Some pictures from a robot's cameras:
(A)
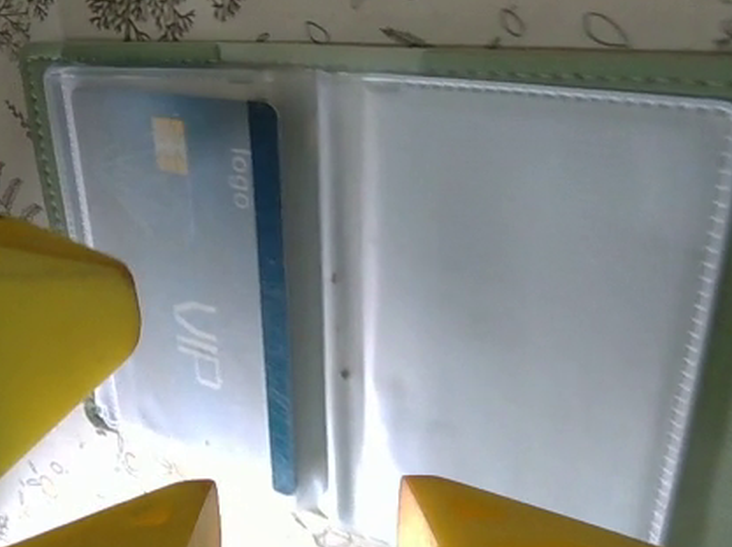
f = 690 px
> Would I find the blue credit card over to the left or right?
left
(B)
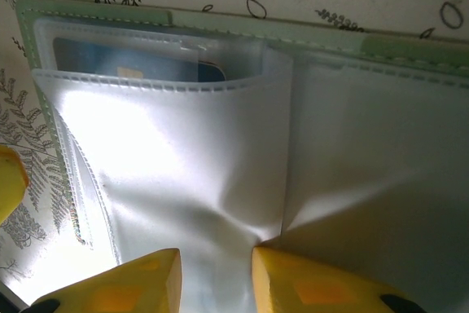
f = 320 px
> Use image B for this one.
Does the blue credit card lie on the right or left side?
left
